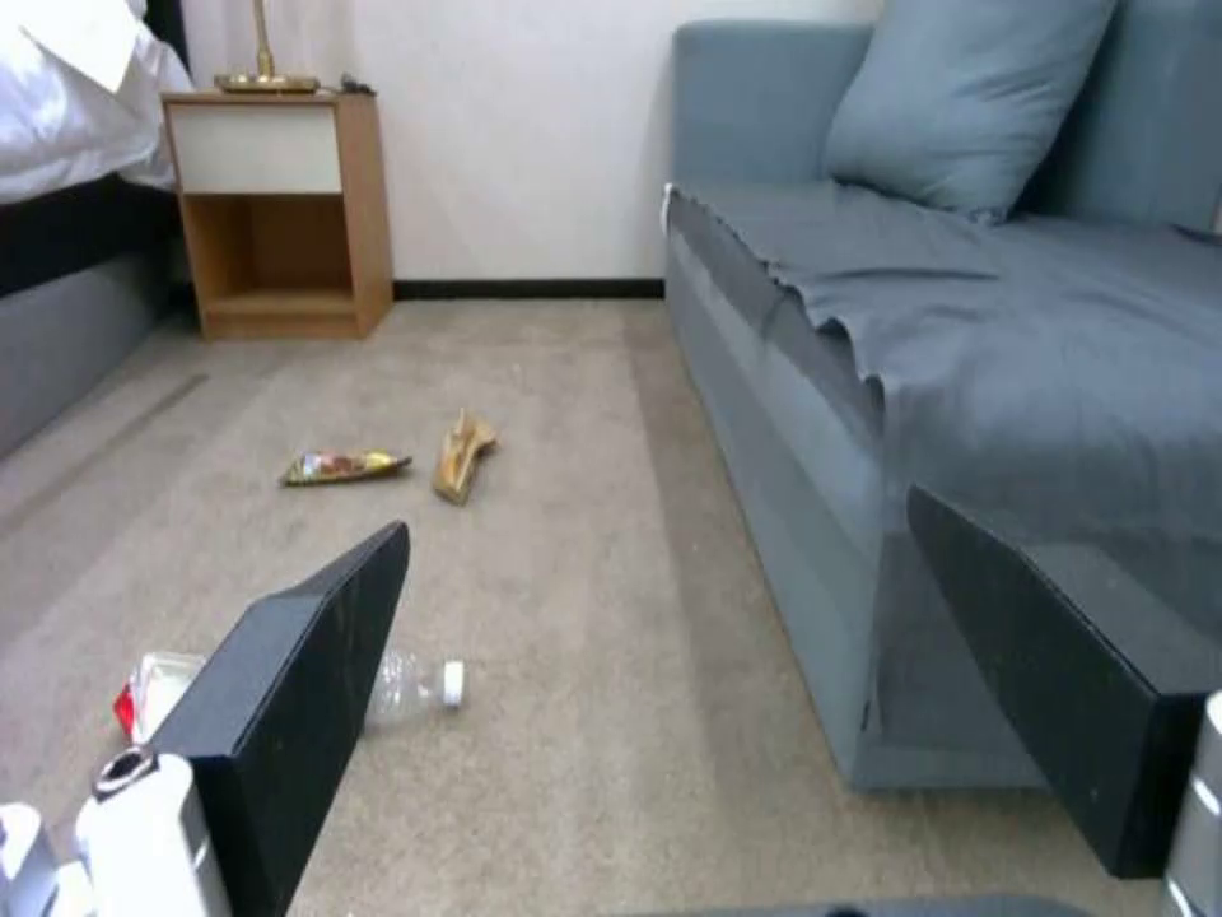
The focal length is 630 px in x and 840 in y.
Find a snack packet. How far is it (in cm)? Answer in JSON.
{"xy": [344, 468], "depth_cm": 103.3}
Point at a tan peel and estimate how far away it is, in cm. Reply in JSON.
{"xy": [462, 455], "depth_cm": 101.2}
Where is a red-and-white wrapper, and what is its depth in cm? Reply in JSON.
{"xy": [153, 689], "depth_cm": 60.4}
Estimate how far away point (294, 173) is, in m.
1.462
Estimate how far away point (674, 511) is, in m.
0.963
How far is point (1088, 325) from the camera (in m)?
0.543
